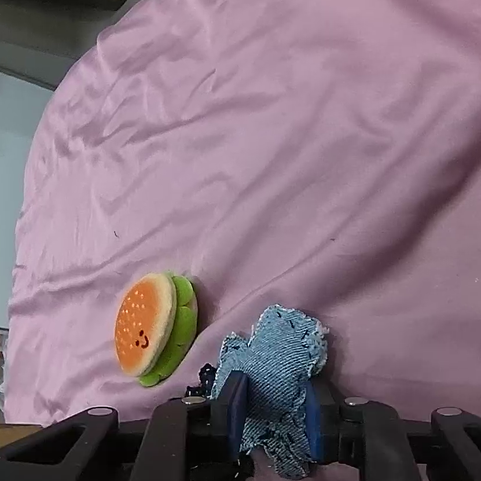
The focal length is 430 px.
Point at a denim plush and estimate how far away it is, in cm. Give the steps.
Pixel: (278, 359)
Opposite edges: (260, 447), (277, 305)
Span in the image = sqrt((277 - 260)**2 + (447 - 305)**2) = 143 px
Actual span ~ 5.1 cm
Distance from the camera = focal length * actual span / span in the image = 430 * 5.1 / 143 = 15.3 cm
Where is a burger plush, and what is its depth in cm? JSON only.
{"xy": [151, 330], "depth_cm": 20.3}
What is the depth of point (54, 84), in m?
1.351
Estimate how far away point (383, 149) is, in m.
0.155
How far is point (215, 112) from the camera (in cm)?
23.9
